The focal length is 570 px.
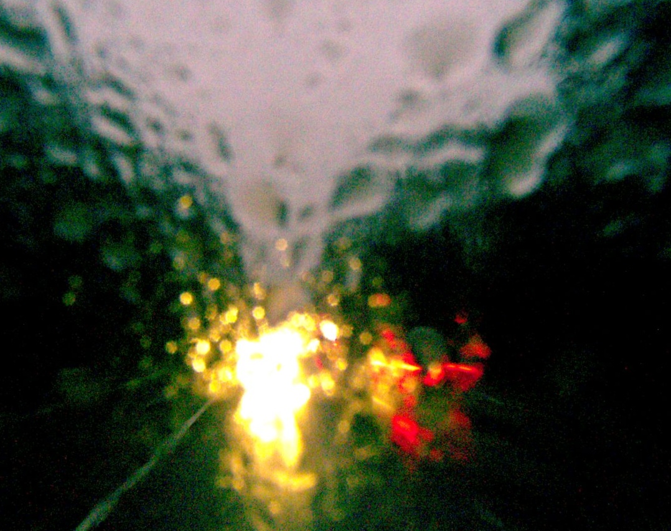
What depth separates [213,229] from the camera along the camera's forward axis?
56.6 m

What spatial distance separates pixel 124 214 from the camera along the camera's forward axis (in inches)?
1311

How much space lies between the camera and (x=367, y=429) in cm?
993

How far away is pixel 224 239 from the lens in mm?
56253

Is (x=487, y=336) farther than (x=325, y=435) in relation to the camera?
Yes

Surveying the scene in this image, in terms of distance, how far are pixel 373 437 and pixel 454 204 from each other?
2475 inches

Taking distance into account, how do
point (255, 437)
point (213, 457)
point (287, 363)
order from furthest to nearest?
point (287, 363), point (255, 437), point (213, 457)

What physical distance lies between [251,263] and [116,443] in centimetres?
6766

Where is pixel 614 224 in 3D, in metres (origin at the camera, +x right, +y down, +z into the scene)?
(16.05, -2.23, 35.36)

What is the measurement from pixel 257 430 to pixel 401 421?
9.84ft

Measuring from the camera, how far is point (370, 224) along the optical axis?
7967cm

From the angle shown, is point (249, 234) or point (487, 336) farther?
point (249, 234)

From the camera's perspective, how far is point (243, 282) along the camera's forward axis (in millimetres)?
73932

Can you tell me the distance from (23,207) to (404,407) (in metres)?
17.3

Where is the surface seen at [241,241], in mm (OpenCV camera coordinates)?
(-10912, -2764, 65702)

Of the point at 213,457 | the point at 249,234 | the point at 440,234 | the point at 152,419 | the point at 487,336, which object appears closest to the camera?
the point at 213,457

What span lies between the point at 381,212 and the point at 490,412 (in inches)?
2197

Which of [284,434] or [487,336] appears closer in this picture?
[284,434]

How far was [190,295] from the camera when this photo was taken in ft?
190

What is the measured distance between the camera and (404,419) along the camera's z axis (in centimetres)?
1098

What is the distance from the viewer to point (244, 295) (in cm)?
7552

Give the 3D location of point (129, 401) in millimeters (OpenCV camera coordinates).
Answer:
(-5643, 3651, 14726)

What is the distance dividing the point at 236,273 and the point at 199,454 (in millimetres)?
67034
